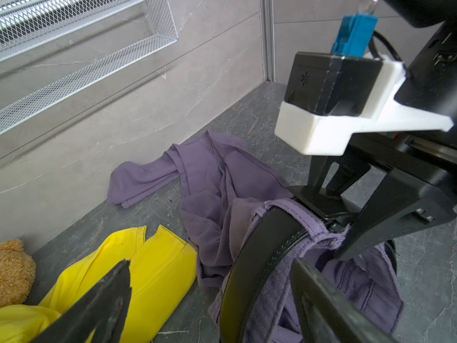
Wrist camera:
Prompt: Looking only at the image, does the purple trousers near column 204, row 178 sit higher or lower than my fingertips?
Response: higher

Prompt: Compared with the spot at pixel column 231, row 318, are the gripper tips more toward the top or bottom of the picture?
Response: top

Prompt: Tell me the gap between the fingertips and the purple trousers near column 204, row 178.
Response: 43.0 cm

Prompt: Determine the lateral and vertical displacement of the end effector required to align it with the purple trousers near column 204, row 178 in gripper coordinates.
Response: 1.9 cm to the left and 18.3 cm down

